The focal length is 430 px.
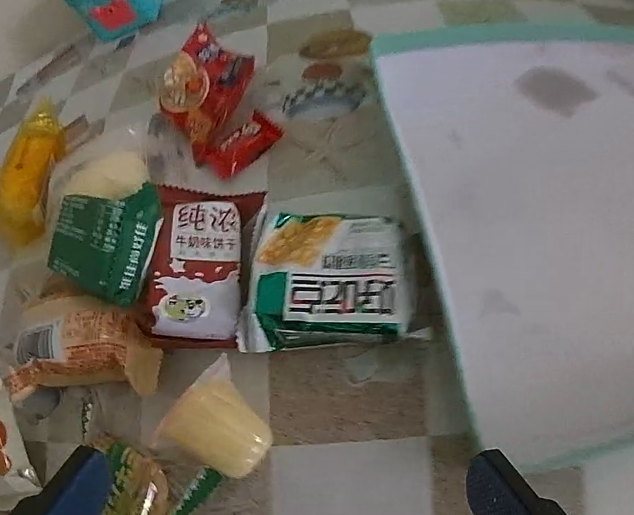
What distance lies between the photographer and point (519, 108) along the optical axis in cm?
22.4

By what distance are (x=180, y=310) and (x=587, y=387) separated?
6.89 inches

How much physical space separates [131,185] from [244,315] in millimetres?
118

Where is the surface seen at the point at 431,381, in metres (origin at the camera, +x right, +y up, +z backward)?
(0.048, -0.050, -0.170)

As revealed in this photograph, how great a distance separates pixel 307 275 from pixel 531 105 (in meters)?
0.174

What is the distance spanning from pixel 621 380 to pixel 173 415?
18.6 centimetres

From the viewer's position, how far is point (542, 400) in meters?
0.154

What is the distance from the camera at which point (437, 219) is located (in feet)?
0.658

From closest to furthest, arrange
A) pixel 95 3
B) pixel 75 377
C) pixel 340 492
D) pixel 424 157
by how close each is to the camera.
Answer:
pixel 340 492, pixel 75 377, pixel 424 157, pixel 95 3

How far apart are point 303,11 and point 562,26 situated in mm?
199

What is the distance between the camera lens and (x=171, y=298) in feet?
0.557

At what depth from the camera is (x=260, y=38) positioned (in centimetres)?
30.7

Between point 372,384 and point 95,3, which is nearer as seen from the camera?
point 372,384

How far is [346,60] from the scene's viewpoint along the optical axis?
27.3 cm

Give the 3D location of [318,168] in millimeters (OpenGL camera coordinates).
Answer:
(1, 48, -233)

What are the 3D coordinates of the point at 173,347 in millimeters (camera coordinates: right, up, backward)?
(-63, -39, -181)

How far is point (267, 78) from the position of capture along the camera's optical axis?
280 millimetres

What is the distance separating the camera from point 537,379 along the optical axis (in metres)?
0.158

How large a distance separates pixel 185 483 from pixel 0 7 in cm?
56.9

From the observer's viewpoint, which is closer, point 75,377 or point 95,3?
point 75,377

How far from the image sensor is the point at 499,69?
0.240 m

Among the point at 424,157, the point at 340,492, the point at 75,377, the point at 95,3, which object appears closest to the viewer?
the point at 340,492
